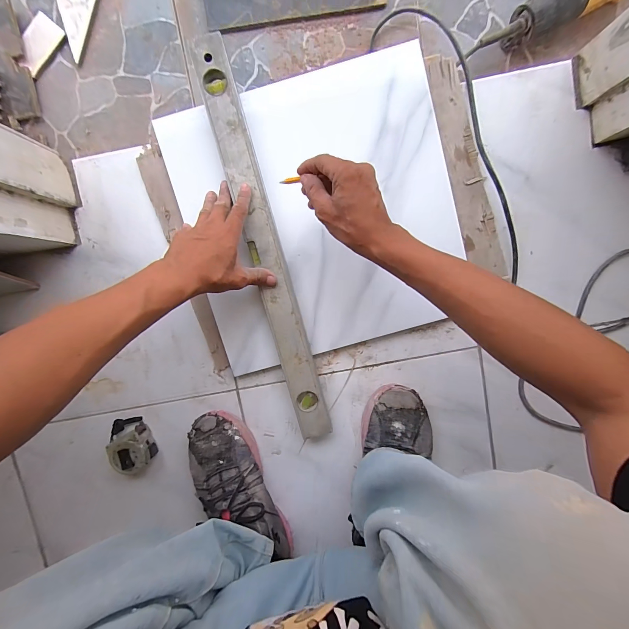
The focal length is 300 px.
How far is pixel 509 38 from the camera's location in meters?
0.494

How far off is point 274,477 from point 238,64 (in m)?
0.704

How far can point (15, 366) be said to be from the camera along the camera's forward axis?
213 millimetres

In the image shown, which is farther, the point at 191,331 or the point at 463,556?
the point at 191,331

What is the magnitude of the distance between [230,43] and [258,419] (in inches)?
24.89

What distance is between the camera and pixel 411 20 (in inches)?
19.69

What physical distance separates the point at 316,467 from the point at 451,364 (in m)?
0.283

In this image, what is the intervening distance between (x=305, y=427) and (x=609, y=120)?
621 mm

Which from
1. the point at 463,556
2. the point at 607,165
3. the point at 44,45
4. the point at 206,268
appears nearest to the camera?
the point at 463,556

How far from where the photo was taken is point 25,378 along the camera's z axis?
0.696ft

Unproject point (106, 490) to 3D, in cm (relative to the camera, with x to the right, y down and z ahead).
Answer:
(-36.7, 31.1, 53.7)

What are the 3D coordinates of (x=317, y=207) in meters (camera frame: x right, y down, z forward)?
(0.004, -0.121, 0.344)

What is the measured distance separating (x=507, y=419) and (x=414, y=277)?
36.8cm

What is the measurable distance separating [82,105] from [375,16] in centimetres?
51.7

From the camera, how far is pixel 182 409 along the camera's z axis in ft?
1.686

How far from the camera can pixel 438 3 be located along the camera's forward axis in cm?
50.0

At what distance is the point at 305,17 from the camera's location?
504 millimetres

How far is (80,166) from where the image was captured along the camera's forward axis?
1.510 feet

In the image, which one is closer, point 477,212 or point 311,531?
point 477,212

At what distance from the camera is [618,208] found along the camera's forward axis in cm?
46.8

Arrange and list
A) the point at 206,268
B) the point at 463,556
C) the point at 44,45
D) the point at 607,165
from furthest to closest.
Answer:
the point at 44,45 > the point at 607,165 > the point at 206,268 > the point at 463,556

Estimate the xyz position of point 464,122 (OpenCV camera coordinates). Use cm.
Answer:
(22.1, -28.2, 44.7)

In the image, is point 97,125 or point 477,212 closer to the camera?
point 477,212
